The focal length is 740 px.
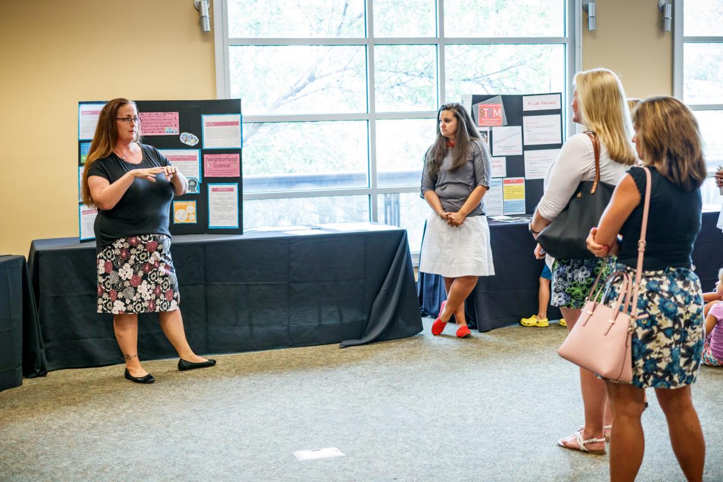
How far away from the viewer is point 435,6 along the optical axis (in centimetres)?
586

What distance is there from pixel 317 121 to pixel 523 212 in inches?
67.7

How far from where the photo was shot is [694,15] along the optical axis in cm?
643

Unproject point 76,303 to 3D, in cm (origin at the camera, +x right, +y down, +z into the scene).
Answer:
(-161, 36, 418)

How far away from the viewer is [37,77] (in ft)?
16.7

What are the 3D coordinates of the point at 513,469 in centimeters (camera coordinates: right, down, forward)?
(54, 81, 264)

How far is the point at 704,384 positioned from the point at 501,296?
1.59 metres

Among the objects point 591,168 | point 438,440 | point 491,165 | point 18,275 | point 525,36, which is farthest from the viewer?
point 525,36

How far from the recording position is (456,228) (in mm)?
4645

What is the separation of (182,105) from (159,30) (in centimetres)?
100

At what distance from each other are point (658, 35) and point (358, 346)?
3.92 m

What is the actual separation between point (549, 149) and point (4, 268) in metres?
3.78

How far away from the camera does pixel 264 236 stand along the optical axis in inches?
176

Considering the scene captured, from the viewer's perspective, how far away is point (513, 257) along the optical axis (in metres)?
5.00

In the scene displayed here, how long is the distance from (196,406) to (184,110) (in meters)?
1.97

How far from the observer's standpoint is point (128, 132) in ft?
12.4

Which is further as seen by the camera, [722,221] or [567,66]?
[567,66]

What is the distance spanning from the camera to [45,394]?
3.72 meters

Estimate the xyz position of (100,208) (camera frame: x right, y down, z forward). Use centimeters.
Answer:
(-131, -16, 372)

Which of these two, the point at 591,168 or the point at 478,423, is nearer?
the point at 591,168

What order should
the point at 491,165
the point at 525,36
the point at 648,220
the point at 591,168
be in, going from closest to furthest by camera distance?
the point at 648,220 < the point at 591,168 < the point at 491,165 < the point at 525,36

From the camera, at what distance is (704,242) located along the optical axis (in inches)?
209

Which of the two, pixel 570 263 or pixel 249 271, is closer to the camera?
pixel 570 263
